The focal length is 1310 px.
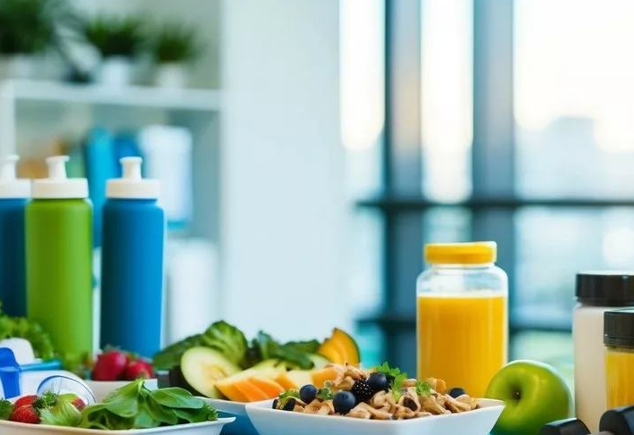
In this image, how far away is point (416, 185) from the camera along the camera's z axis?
5582mm

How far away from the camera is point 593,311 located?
1.48 m

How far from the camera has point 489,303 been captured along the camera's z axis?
64.0 inches

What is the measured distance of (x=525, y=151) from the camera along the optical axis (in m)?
5.30

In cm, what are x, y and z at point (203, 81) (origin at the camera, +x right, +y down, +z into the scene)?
(-42, -50, 491)

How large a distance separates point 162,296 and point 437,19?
3.82 metres

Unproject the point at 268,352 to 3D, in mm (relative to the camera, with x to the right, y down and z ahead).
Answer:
(-65, 180, 1747)

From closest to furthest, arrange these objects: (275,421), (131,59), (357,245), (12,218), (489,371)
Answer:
(275,421) < (489,371) < (12,218) < (131,59) < (357,245)

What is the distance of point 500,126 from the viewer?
5.36m

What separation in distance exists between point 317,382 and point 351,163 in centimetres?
420

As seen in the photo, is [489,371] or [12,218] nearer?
[489,371]

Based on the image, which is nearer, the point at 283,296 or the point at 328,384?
the point at 328,384

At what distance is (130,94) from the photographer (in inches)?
175

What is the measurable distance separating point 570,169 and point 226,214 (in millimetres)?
1402

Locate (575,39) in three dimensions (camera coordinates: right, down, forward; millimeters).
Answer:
(1025, -706, 5174)

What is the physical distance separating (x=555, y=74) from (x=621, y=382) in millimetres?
4037

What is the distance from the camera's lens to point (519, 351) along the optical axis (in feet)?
17.2

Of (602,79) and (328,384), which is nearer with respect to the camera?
(328,384)

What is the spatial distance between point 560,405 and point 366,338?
13.9ft

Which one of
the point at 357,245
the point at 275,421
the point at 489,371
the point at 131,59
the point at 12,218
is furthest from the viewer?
the point at 357,245

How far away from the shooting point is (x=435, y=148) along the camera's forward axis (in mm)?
5556

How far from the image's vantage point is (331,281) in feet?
17.4

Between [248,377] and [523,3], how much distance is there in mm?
3947
